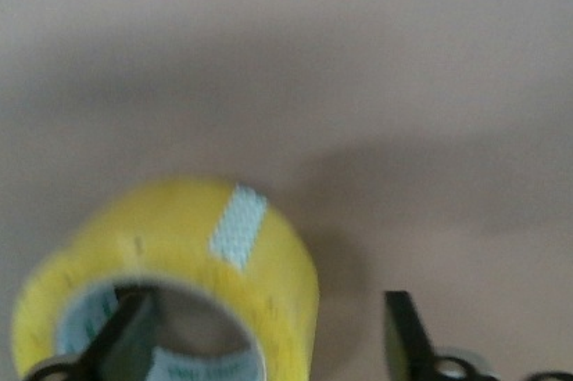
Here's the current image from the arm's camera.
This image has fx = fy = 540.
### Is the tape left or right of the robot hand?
Left

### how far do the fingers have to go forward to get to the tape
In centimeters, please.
Roughly 1.2 cm

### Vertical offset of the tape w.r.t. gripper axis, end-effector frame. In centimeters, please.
Up by 1.9 cm

